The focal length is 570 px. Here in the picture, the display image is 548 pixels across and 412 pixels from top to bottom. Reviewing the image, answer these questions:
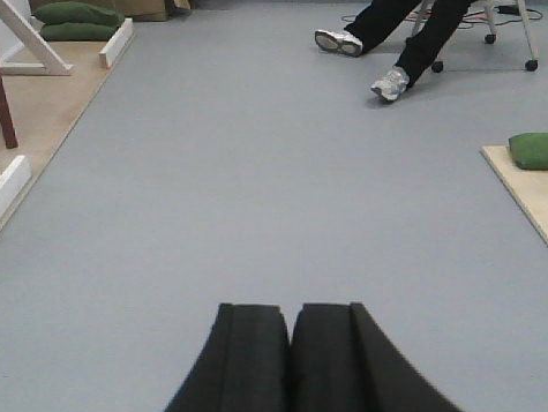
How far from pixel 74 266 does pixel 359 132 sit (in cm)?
120.7

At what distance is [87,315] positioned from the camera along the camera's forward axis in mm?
1365

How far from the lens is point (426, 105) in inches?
97.44

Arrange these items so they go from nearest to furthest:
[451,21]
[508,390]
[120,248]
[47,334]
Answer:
[508,390]
[47,334]
[120,248]
[451,21]

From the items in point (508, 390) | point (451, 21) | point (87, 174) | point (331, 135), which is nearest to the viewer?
point (508, 390)

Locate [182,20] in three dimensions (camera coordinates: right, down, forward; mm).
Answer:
(-571, -1168, 3594)

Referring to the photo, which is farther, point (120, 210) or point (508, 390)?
point (120, 210)

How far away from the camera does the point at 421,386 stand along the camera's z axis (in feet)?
0.353

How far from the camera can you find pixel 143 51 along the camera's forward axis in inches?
121.05

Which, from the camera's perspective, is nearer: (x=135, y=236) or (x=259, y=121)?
(x=135, y=236)

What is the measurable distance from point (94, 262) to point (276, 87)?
1407 millimetres

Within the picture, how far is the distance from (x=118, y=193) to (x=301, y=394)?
5.896 ft

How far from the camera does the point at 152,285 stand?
4.783 feet

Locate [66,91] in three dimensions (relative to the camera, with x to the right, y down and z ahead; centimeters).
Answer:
(-90.9, -50.2, 253.7)

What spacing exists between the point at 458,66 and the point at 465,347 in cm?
201.3

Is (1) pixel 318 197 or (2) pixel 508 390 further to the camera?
(1) pixel 318 197

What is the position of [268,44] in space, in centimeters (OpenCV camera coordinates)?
(-3.2, -91.0, 320.2)

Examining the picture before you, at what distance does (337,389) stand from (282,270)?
1.406 m

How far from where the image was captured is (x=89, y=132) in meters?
2.217

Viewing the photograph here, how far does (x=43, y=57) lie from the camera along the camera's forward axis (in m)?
2.651

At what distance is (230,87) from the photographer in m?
2.648

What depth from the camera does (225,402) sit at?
4.07 inches

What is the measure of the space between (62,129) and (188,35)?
135.8 centimetres
